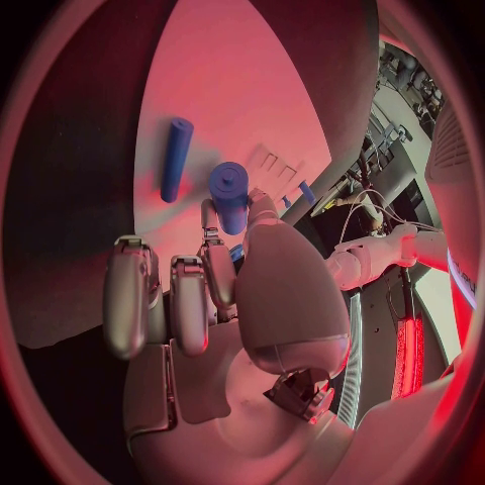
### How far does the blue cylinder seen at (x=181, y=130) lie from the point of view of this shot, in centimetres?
Roughly 6.0 centimetres from the viewpoint.

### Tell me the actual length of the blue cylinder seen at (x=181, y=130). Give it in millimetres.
around 47 millimetres

